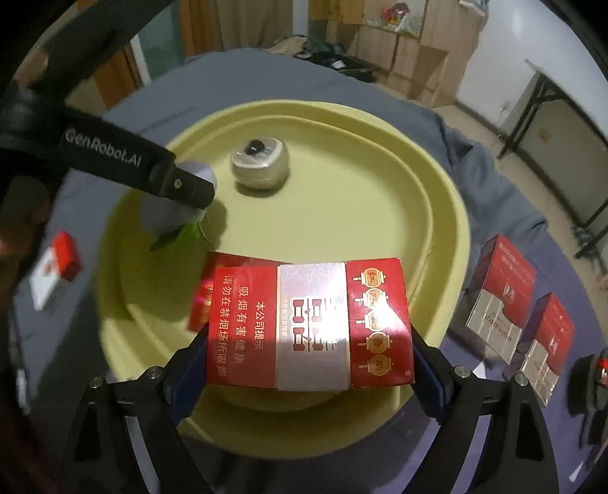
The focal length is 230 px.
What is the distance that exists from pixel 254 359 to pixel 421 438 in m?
0.221

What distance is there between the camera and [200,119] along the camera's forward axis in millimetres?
368

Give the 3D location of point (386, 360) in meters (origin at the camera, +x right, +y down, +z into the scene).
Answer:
(0.033, 0.040, 0.080)

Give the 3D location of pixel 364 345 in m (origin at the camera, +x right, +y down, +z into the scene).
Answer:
(0.025, 0.035, 0.084)

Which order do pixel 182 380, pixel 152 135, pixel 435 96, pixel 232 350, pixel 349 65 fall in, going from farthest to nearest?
pixel 349 65 → pixel 435 96 → pixel 152 135 → pixel 232 350 → pixel 182 380

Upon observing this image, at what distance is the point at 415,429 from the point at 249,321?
0.717 ft

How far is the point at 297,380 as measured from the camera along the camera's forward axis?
0.082 meters

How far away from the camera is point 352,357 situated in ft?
0.272

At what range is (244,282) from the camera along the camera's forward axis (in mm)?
102

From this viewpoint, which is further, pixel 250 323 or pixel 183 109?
pixel 183 109

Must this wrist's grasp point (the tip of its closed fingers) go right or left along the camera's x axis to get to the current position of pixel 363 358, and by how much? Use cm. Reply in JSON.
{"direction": "right", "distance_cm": 2.3}

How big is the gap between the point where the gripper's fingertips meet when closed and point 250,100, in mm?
460

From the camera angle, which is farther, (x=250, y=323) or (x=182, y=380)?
(x=250, y=323)

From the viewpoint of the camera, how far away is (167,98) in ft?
1.374

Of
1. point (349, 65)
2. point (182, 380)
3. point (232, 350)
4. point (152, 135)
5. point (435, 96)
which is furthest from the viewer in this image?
point (349, 65)

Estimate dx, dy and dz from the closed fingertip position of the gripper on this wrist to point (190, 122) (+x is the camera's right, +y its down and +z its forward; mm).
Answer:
(-217, -300, 236)

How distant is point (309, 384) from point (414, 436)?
19.6 centimetres

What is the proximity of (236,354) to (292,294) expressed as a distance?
3.5 centimetres

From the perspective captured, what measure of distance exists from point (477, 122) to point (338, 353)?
2.081m

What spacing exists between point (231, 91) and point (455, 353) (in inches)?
24.24

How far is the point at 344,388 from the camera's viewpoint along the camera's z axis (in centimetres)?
7.8

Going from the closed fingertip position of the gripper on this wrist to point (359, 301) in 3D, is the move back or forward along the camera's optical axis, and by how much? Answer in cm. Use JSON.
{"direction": "back", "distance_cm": 3.8}

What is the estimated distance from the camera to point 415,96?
1.184m

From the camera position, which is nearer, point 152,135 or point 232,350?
point 232,350

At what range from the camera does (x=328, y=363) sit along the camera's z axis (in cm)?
8.3

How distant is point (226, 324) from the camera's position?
9.5cm

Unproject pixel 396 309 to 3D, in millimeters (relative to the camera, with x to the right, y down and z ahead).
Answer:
(39, 21, 88)
